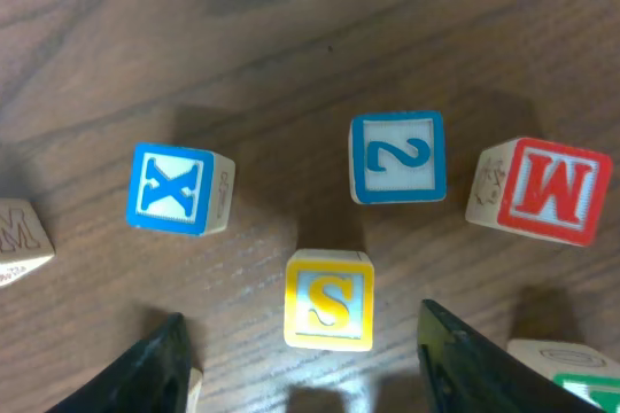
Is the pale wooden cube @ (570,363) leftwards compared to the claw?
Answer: no
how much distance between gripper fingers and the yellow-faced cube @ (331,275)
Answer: The yellow-faced cube @ (331,275) is located 1.4 in from the end effector's fingertips.
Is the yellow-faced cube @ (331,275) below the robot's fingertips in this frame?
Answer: No.
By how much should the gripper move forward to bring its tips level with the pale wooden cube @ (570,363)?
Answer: To be level with the pale wooden cube @ (570,363), the gripper must still advance 0.8 in.
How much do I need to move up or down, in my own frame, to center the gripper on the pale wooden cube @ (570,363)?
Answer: In the tool frame, the up-or-down offset from the tool line to the pale wooden cube @ (570,363) is 1.1 in down.
